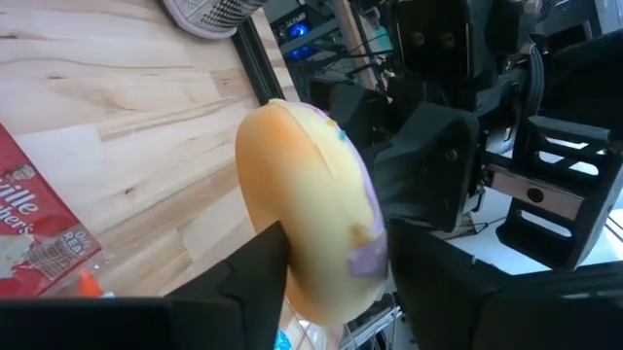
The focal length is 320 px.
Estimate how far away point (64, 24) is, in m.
0.303
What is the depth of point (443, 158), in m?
0.141
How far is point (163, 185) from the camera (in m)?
0.352
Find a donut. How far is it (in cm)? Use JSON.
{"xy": [306, 184], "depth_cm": 9.6}
